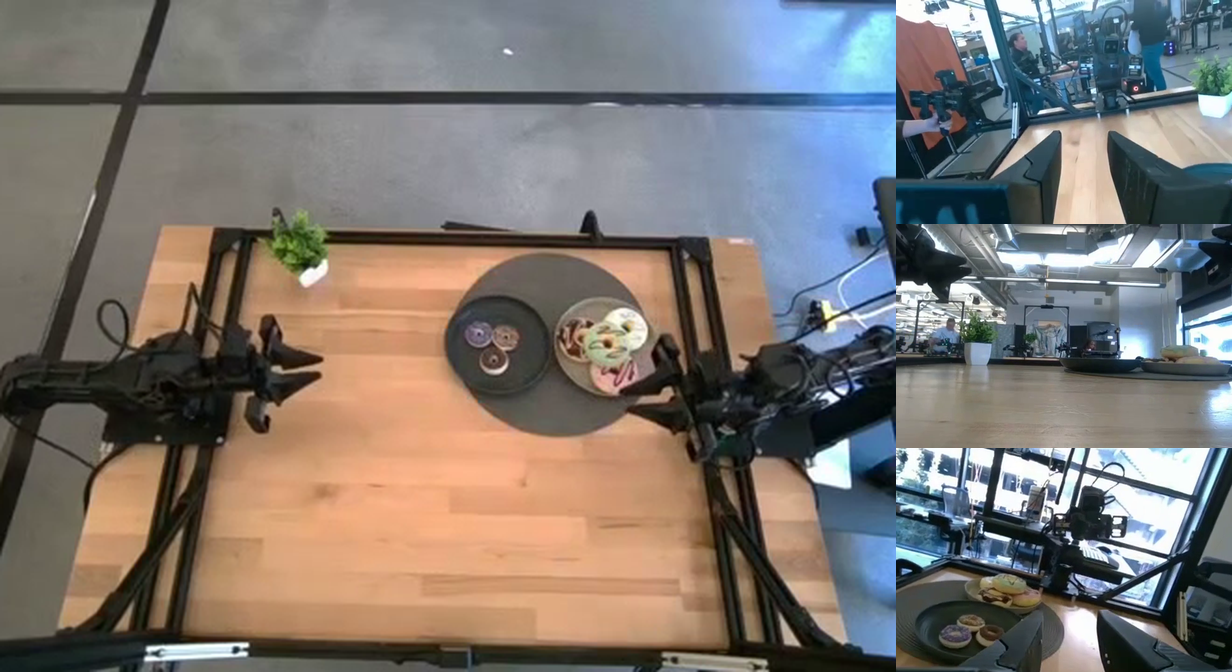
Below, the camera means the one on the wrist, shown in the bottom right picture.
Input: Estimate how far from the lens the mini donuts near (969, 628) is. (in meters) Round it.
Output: 0.42 m
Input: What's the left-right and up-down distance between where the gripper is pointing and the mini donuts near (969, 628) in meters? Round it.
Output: 0.15 m to the left, 0.17 m down
